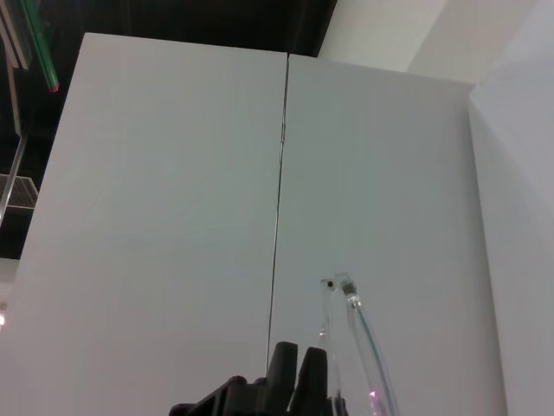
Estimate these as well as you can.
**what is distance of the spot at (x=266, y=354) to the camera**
Approx. 772 mm.

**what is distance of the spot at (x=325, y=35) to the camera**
Approx. 3032 mm.

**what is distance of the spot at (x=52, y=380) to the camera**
Approx. 712 mm.

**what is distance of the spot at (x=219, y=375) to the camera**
Approx. 748 mm.

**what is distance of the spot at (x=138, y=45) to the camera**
Approx. 967 mm.

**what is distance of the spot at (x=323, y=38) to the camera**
Approx. 3115 mm.

